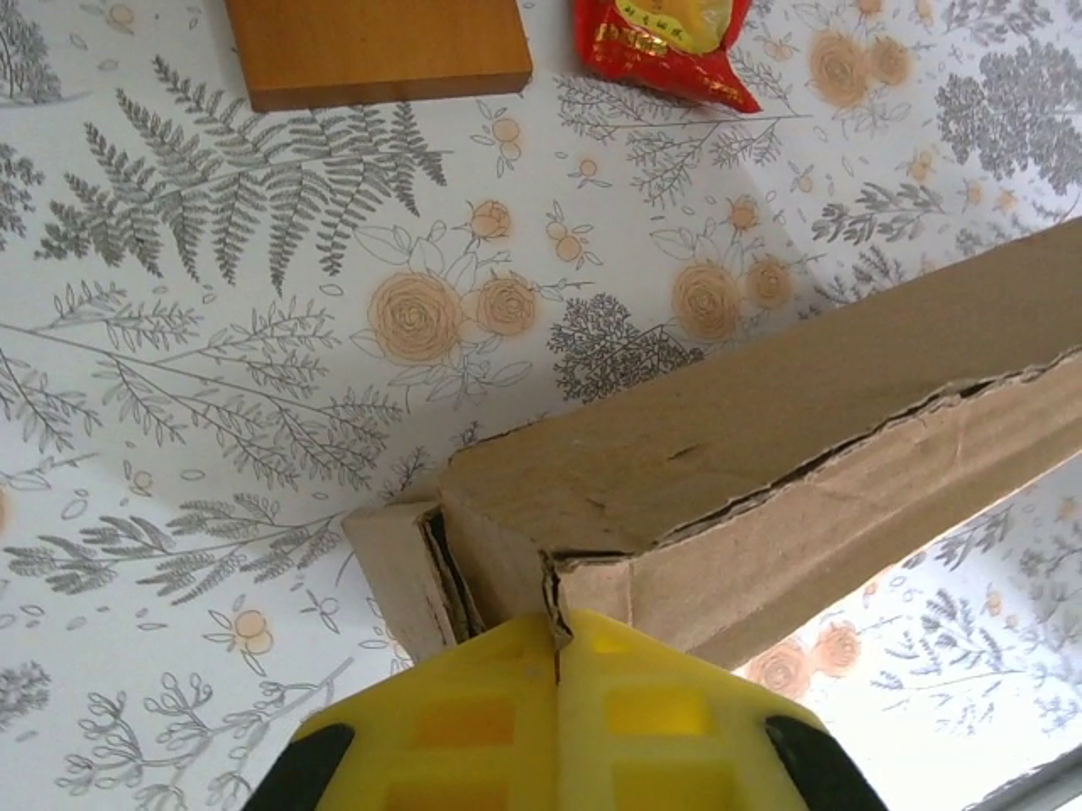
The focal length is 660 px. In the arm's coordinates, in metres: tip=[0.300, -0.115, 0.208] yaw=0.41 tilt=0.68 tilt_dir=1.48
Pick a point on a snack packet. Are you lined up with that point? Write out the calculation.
Snack packet: pixel (666, 46)
Spot straight below the gripper: (390, 548)
Gap right in the image: about 0.119 m
Gap up in the image: about 0.228 m
Image right, in the arm's axes = (cos(yaw), sin(yaw)) = (cos(0.41), sin(0.41)) = (0.917, 0.399)
Image up, in the arm's axes = (-sin(yaw), cos(yaw)) = (-0.399, 0.917)
Move = gap right * image right + gap up * image up = 0.119 * (0.917, 0.399) + 0.228 * (-0.399, 0.917) = (0.018, 0.257) m
New position = tip + move = (0.300, -0.115) + (0.018, 0.257) = (0.318, 0.142) m
Distance to move = sqrt(0.018^2 + 0.257^2) = 0.258 m
Lined up (within 0.02 m)? 0.258 >= 0.02, so no
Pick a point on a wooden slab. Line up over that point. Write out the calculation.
Wooden slab: pixel (310, 51)
Spot straight below the gripper: (390, 548)
Gap right in the image: about -0.038 m
Gap up in the image: about 0.196 m
Image right, in the arm's axes = (cos(yaw), sin(yaw)) = (cos(0.41), sin(0.41)) = (0.917, 0.399)
Image up, in the arm's axes = (-sin(yaw), cos(yaw)) = (-0.399, 0.917)
Move = gap right * image right + gap up * image up = -0.038 * (0.917, 0.399) + 0.196 * (-0.399, 0.917) = (-0.113, 0.165) m
New position = tip + move = (0.300, -0.115) + (-0.113, 0.165) = (0.187, 0.050) m
Distance to move = sqrt((-0.113)^2 + 0.165^2) = 0.200 m
Lined up to begin with (within 0.02 m)? 0.200 >= 0.02, so no
